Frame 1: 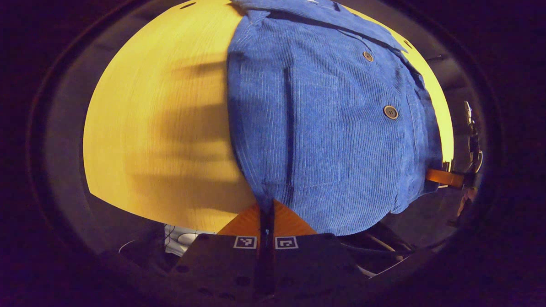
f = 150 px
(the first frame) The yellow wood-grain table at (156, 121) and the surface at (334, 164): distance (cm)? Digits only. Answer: 20.5
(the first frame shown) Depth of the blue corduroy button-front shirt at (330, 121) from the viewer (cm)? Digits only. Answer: 14.1
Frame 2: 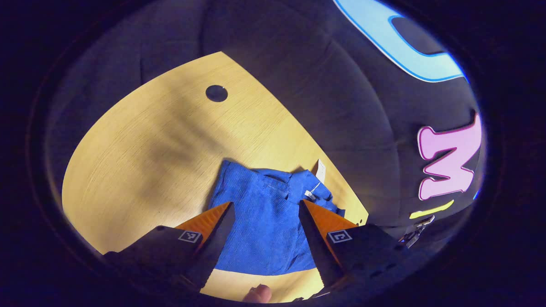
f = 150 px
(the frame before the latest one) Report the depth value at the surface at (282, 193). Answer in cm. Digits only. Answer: 13.5
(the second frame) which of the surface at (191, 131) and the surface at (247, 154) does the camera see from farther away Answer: surface at (247, 154)
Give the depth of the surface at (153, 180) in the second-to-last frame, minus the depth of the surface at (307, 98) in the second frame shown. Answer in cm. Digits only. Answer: -22.5
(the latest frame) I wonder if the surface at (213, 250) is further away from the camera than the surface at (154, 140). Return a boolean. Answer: False
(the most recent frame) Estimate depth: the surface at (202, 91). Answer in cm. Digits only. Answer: 32.2
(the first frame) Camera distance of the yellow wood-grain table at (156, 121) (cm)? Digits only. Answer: 12.7
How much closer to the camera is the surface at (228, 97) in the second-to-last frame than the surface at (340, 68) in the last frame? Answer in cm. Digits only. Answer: 10.7
